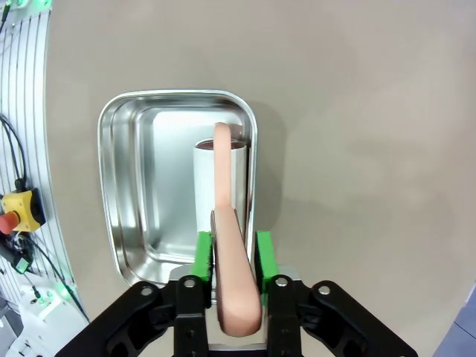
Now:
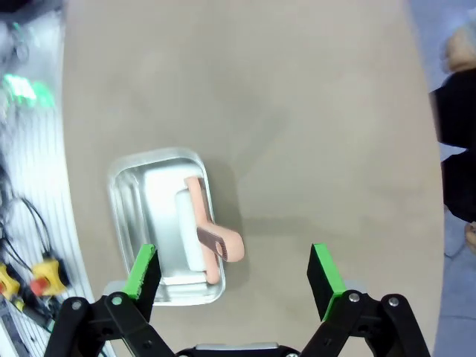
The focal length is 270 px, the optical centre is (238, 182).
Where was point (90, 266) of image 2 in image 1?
[64, 217]
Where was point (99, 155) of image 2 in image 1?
[91, 69]
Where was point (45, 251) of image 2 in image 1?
[18, 177]
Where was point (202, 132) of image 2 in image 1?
[252, 59]
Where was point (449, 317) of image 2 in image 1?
hidden
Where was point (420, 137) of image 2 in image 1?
out of view
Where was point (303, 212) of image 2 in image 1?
[361, 200]
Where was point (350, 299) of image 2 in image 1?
on the gripper
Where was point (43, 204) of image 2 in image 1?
[21, 122]
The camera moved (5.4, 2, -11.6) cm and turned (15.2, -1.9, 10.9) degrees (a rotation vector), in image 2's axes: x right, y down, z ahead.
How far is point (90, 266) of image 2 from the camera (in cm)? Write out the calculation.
In image 1: (64, 217)
Lens distortion: too large to triangulate
Depth by eye ~ 38.6 cm
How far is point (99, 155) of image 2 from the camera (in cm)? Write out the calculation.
In image 1: (91, 69)
Lens distortion: too large to triangulate
Depth by eye ~ 37.7 cm
